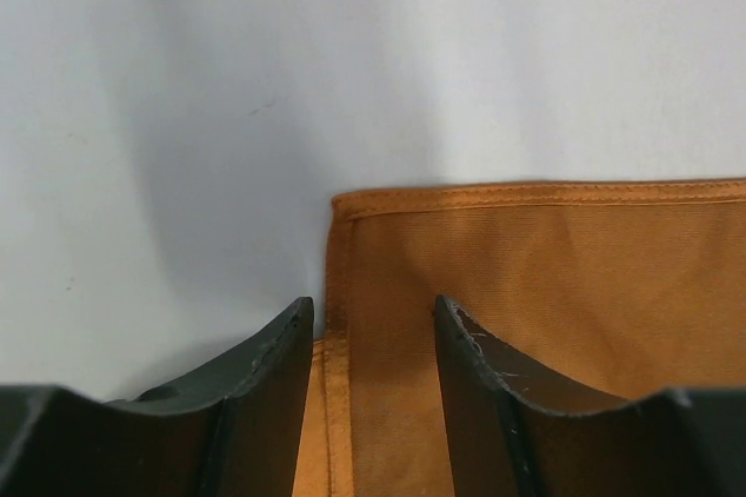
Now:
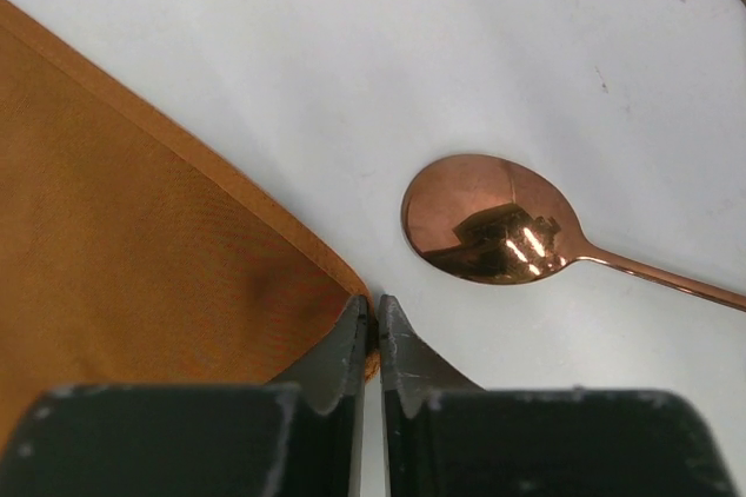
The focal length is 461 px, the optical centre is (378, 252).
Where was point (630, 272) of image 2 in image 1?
out of view
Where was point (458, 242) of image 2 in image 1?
out of view
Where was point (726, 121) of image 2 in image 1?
out of view
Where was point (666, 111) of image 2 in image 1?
out of view
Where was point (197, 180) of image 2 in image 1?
out of view
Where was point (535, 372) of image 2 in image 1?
out of view
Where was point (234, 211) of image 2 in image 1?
out of view
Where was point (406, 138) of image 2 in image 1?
out of view
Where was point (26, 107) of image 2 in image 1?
out of view
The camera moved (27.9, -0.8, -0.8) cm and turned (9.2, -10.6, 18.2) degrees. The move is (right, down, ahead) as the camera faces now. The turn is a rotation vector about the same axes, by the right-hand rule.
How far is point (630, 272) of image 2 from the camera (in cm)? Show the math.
In image 1: out of view, so can't triangulate
Estimated depth: about 15.2 cm
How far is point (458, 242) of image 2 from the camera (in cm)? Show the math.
In image 1: out of view, so can't triangulate
Estimated depth: about 14.8 cm
